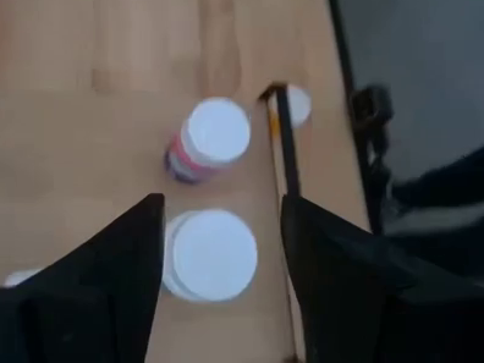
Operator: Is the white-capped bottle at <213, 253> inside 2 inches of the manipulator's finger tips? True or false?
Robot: False.
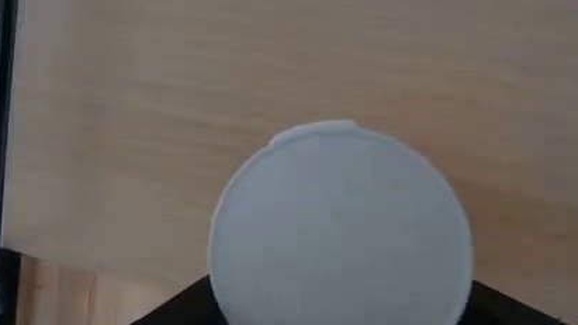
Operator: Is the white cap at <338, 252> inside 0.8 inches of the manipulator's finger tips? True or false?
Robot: False.
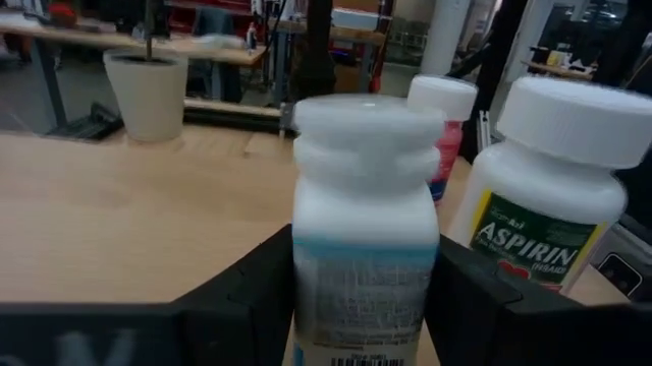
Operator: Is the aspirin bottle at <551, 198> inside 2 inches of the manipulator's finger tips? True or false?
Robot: False.
